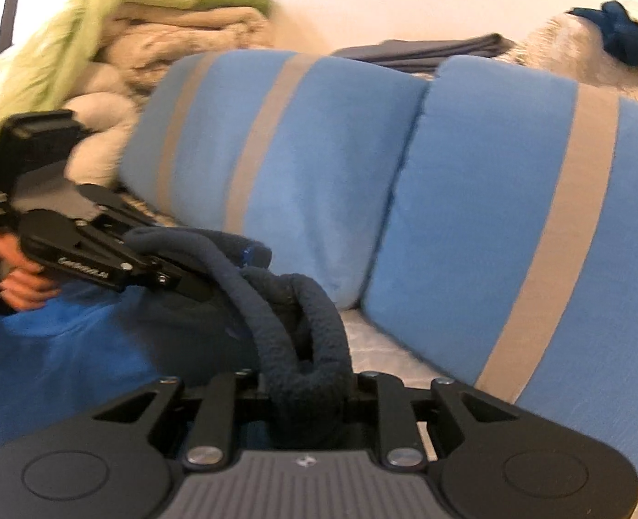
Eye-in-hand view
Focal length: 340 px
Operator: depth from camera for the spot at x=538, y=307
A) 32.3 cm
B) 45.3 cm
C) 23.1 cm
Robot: C) 23.1 cm
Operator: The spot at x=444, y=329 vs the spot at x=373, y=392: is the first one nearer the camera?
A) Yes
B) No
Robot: B) No
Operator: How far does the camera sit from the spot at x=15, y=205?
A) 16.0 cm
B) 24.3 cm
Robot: A) 16.0 cm
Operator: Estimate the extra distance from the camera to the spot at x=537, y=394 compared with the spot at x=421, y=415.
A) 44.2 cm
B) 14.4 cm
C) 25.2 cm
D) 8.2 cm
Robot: B) 14.4 cm
